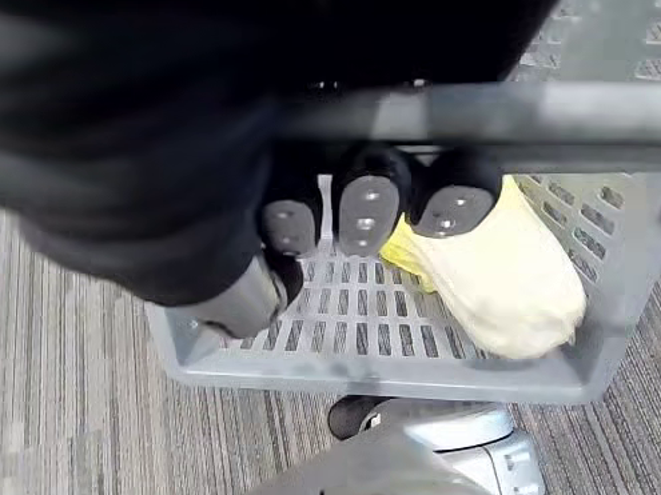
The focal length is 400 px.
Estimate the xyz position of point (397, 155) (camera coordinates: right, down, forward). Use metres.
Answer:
(0.013, -0.018, 0.080)

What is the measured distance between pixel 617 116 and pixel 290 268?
73 millimetres

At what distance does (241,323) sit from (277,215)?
0.03 meters

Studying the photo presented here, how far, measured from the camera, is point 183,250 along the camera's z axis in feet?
0.20

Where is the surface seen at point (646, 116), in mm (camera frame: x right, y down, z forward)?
(52, -21, 72)

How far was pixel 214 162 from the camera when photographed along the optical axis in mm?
58

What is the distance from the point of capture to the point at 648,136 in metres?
0.07

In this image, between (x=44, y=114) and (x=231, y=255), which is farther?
(x=231, y=255)

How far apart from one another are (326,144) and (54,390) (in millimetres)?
706

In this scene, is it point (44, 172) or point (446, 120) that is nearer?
point (44, 172)

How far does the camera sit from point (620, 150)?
7.7 cm

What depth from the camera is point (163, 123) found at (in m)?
0.05

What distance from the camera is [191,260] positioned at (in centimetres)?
6.5

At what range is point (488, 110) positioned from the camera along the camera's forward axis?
7.2cm

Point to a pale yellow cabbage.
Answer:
[500,279]

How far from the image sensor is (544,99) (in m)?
0.07
